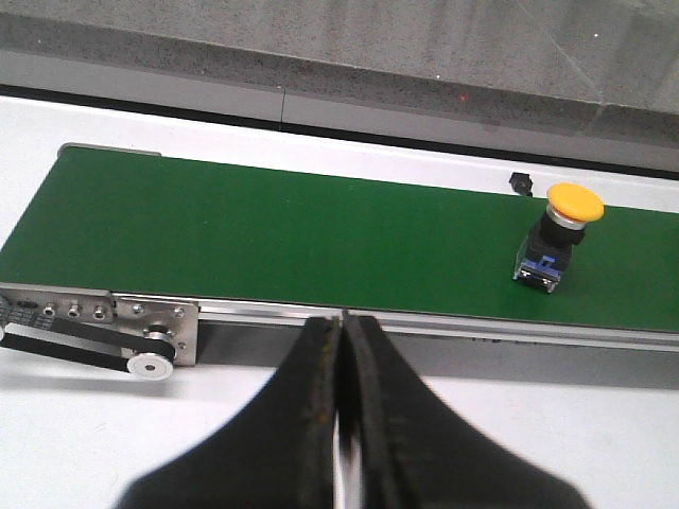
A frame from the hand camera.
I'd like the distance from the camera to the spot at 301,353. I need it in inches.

It's about 4.0 in away.

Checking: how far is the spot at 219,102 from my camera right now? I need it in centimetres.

60.7 cm from the camera.

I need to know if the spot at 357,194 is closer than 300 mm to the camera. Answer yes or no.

No.

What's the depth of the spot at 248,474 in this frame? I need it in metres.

Maybe 0.060 m.

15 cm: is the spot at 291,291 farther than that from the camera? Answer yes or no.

Yes.

